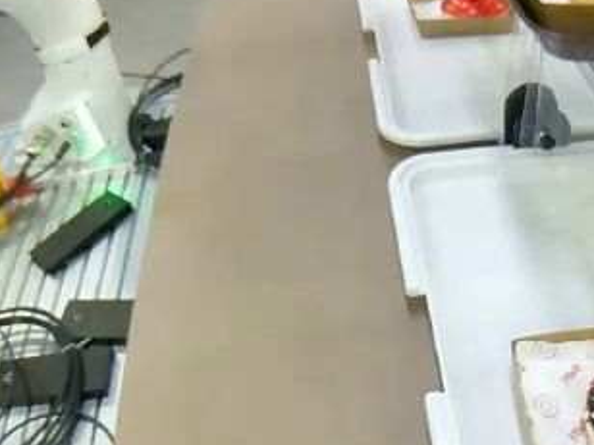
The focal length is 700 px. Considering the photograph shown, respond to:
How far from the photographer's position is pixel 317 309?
0.579 metres

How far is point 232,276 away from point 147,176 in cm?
44.0

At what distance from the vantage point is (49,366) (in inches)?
29.64

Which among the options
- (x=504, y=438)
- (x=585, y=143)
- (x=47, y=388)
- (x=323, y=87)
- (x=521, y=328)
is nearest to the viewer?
(x=504, y=438)

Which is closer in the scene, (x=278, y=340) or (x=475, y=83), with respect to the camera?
(x=278, y=340)

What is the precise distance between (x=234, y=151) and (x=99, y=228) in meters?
0.265

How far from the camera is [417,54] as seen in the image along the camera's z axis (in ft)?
2.835

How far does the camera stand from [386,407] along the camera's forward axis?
49.4cm

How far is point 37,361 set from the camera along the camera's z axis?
76.4 cm

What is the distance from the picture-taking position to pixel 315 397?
51.1cm

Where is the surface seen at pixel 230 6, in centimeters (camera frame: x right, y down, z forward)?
(-11.4, -34.7, 109.8)

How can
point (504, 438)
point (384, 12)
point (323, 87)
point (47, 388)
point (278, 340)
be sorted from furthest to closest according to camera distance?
1. point (384, 12)
2. point (323, 87)
3. point (47, 388)
4. point (278, 340)
5. point (504, 438)

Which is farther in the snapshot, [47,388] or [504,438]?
[47,388]

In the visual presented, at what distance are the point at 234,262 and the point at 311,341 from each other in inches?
4.89

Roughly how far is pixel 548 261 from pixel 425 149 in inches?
8.04

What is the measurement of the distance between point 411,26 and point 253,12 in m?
0.268

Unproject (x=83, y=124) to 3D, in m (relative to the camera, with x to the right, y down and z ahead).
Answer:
(-0.324, -0.153, 1.033)

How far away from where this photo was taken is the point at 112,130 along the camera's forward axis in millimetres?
1062

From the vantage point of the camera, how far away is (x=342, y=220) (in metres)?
0.657

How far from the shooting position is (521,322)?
0.521 m

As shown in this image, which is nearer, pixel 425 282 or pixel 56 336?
pixel 425 282

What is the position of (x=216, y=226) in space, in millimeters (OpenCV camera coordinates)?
(-78, 3, 683)

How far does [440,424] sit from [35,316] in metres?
0.543
